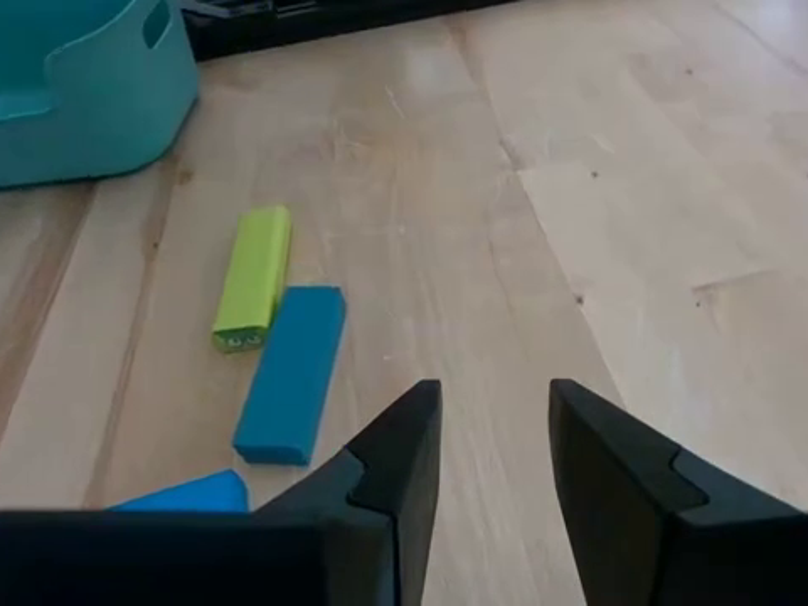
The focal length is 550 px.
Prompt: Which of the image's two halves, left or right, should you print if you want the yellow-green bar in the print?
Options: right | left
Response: left

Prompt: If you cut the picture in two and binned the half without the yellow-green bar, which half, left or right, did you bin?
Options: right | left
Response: right

